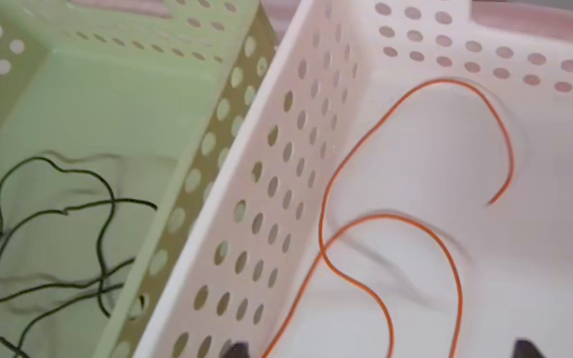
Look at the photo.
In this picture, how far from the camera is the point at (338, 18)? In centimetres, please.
Approx. 20.8 centimetres.
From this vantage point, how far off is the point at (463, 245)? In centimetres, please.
Approx. 21.3 centimetres.
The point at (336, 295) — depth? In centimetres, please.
Approx. 22.7 centimetres.
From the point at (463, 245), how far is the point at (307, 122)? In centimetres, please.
Approx. 9.0 centimetres.
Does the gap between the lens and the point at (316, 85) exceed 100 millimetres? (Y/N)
Y.
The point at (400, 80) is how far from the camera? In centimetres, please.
Approx. 24.6 centimetres.
